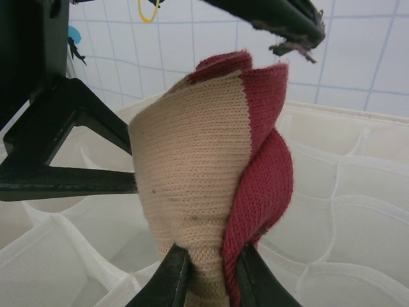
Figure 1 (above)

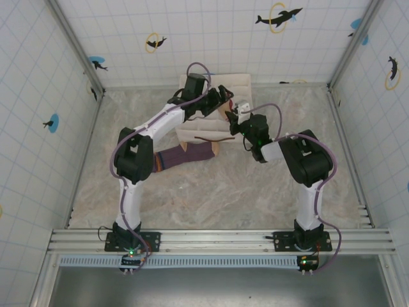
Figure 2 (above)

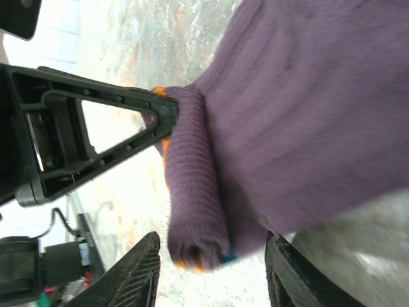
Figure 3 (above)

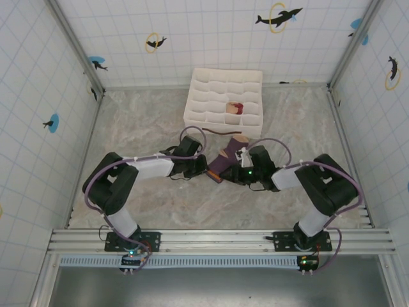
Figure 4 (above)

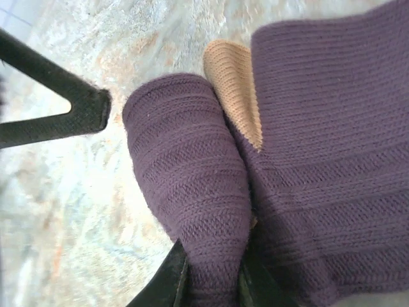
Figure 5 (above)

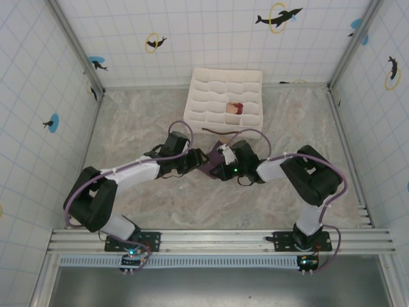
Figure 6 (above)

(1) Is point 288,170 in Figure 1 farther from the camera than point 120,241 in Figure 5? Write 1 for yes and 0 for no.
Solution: 0
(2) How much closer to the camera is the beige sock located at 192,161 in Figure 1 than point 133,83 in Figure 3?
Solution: 163 mm
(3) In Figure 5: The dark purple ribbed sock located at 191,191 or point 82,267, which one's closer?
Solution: the dark purple ribbed sock located at 191,191
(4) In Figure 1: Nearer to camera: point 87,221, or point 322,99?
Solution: point 87,221
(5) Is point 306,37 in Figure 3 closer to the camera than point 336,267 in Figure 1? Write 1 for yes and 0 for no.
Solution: 1
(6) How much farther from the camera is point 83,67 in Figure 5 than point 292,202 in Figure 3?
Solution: 157 mm
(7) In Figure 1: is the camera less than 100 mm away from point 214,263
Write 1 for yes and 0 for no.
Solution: 1
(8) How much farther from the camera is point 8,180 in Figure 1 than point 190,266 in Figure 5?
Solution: 31 mm
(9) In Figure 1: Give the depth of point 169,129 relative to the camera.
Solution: 84 mm
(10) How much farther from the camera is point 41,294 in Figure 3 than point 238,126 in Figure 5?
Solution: 262 mm
